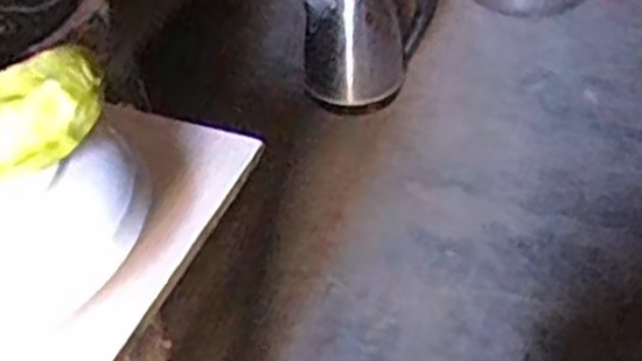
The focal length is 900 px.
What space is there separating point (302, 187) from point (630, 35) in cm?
67.8

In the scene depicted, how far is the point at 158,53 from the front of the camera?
1398 millimetres

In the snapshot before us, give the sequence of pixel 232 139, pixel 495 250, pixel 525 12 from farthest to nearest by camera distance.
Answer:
pixel 525 12, pixel 495 250, pixel 232 139

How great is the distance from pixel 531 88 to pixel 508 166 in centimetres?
18.7

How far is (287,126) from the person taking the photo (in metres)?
1.417

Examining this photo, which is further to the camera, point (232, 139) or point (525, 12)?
point (525, 12)

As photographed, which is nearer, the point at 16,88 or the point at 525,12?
the point at 16,88

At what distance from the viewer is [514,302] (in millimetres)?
1142

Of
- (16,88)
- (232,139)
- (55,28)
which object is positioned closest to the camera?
(16,88)

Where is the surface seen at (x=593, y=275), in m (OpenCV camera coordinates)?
(0.350, 0.122, 1.174)

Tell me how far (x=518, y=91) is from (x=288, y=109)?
0.365m

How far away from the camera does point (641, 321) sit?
112.4 cm

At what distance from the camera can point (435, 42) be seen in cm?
149.4

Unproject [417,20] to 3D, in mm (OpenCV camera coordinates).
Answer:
(154, -256, 1467)

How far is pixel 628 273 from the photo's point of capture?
1.190 m

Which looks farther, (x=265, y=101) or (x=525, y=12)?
(x=525, y=12)

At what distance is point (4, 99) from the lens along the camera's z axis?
41.8 cm

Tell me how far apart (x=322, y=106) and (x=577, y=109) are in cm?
39.8

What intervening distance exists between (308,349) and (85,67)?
0.704 meters

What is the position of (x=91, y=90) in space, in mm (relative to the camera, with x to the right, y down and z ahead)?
(-113, -44, 443)

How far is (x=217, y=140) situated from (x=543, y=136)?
90.4 centimetres

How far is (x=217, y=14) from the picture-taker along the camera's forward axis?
5.007 ft

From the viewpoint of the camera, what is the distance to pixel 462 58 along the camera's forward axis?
58.38 inches
